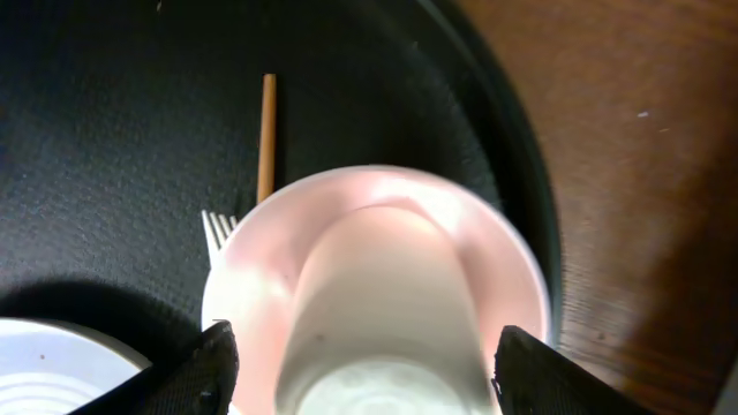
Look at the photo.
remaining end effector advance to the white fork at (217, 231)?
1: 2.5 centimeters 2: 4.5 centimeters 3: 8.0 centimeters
3: 8.0 centimeters
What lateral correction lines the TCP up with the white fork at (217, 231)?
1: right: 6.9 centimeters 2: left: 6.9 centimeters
2: left: 6.9 centimeters
